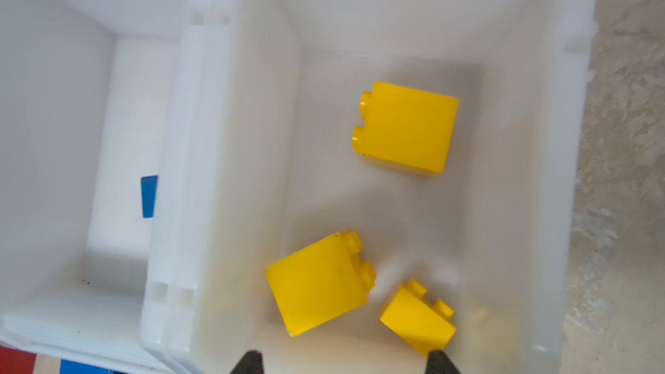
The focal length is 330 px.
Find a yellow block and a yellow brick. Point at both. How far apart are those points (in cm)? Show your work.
Yellow block: at (403, 136), depth: about 14.6 cm
Yellow brick: at (418, 322), depth: about 15.6 cm
Offset in the image plane: about 8.3 cm
Depth offset = 15.6 - 14.6 = 1.0 cm
Distance = sqrt(offset in the image plane^2 + depth offset^2) = sqrt(8.3^2 + 1.0^2) = 8.4 cm
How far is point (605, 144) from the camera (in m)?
0.165
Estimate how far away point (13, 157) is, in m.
0.157
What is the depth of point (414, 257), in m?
0.172
